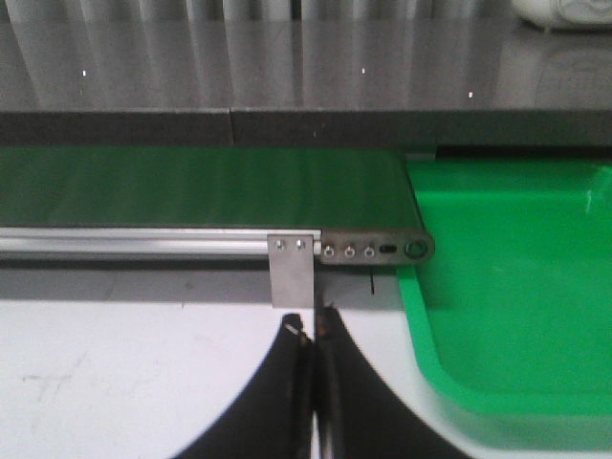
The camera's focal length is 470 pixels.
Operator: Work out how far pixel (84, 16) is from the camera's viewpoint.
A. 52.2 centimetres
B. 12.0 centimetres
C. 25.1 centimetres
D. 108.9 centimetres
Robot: D.
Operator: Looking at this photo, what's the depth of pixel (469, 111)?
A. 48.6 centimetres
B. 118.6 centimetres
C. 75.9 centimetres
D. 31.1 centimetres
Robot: A.
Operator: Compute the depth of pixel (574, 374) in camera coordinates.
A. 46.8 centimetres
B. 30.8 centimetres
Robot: B.
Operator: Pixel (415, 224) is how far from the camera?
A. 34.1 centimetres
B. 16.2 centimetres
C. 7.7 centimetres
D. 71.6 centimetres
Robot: A.
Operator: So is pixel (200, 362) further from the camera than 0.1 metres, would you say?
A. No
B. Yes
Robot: B.
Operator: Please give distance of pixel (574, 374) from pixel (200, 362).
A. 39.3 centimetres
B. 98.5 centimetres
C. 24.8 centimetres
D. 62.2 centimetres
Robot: C.
